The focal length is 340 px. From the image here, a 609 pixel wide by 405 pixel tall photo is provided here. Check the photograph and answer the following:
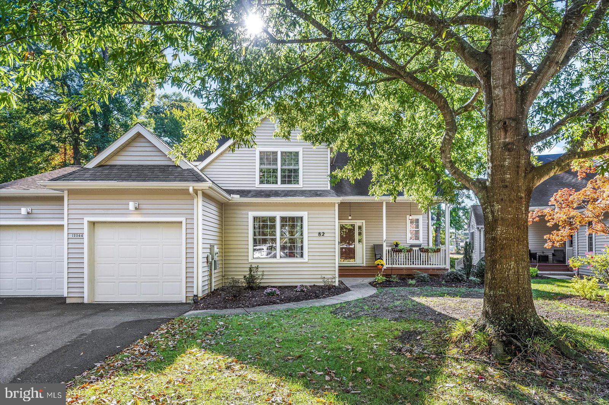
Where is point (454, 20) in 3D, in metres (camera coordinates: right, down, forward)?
(2.42, -2.95, 5.54)

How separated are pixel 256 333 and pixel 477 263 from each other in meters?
11.2

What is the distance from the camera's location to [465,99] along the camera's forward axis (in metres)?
8.98

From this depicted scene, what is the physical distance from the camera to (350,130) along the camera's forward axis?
9.05m

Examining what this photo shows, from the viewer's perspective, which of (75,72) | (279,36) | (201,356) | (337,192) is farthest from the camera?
(75,72)

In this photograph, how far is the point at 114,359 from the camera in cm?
501

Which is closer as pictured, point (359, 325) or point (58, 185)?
point (359, 325)

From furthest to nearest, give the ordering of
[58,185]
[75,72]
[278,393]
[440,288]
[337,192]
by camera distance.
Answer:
[75,72] > [337,192] > [440,288] > [58,185] > [278,393]

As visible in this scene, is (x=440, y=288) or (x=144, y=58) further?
(x=440, y=288)

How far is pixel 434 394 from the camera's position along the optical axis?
3877 mm

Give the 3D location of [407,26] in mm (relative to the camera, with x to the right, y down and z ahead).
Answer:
(1985, -3384, 6570)

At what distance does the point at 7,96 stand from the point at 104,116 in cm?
1744

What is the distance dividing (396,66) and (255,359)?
532 cm

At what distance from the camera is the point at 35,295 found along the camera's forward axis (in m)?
10.3

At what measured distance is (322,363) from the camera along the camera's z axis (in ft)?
15.7

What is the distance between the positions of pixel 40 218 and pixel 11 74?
24.0 ft

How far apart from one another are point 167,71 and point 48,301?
7.81 metres

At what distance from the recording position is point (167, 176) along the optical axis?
9.30m

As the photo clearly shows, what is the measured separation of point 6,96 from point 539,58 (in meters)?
9.57

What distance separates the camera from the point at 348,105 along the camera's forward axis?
323 inches

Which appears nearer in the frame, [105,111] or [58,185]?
[58,185]

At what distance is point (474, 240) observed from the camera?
75.7ft

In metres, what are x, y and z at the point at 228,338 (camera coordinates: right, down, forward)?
(-1.33, 2.38, 5.98)
